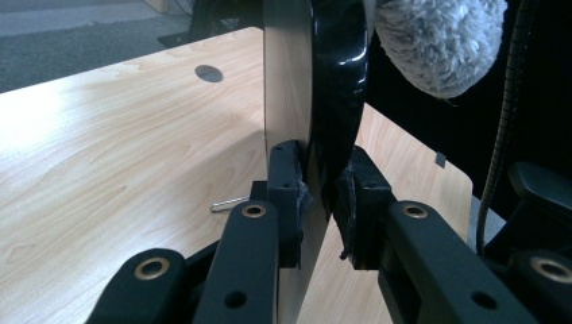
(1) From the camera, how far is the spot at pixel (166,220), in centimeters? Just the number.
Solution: 31.6
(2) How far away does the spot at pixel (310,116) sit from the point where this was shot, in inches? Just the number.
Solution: 3.2
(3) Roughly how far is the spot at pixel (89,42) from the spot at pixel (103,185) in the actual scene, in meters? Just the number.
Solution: 1.462
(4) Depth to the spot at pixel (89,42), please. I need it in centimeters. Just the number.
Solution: 141.0
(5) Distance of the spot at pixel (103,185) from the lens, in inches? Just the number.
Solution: 12.4
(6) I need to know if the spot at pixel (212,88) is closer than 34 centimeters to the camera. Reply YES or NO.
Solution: NO
